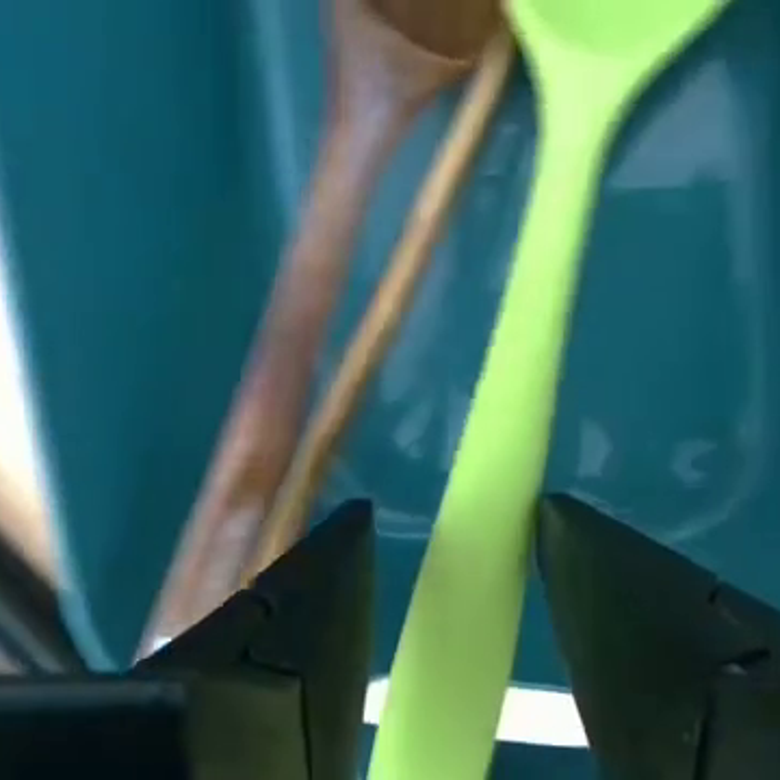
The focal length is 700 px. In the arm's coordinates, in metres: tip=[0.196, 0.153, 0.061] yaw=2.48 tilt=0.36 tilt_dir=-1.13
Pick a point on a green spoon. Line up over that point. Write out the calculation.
Green spoon: at (538, 345)
Spot straight below the gripper: (449, 519)
Gap right in the picture ≈ 0.012 m
Gap up in the picture ≈ 0.027 m
Picture right, in the arm's axes = (cos(yaw), sin(yaw)) = (cos(2.48), sin(2.48)) = (-0.789, 0.614)
Picture up, in the arm's axes = (-sin(yaw), cos(yaw)) = (-0.614, -0.789)
Move = gap right * picture right + gap up * picture up = 0.012 * (-0.789, 0.614) + 0.027 * (-0.614, -0.789) = (-0.026, -0.014) m
Target = tip + move = (0.196, 0.153) + (-0.026, -0.014) = (0.170, 0.139) m
Length of the move = sqrt((-0.026)^2 + (-0.014)^2) = 0.030 m
Lined up to begin with (within 0.02 m)? 0.030 >= 0.02, so no
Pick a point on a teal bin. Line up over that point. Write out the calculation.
Teal bin: at (770, 391)
Spot straight below the gripper: (449, 519)
Gap right in the picture ≈ 0.055 m
Gap up in the picture ≈ 0.012 m
Picture right, in the arm's axes = (cos(yaw), sin(yaw)) = (cos(2.48), sin(2.48)) = (-0.789, 0.614)
Picture up, in the arm's axes = (-sin(yaw), cos(yaw)) = (-0.614, -0.789)
Move = gap right * picture right + gap up * picture up = 0.055 * (-0.789, 0.614) + 0.012 * (-0.614, -0.789) = (-0.051, 0.024) m
Target = tip + move = (0.196, 0.153) + (-0.051, 0.024) = (0.145, 0.177) m
Length of the move = sqrt((-0.051)^2 + 0.024^2) = 0.056 m
Lined up to begin with (within 0.02 m)? 0.056 >= 0.02, so no
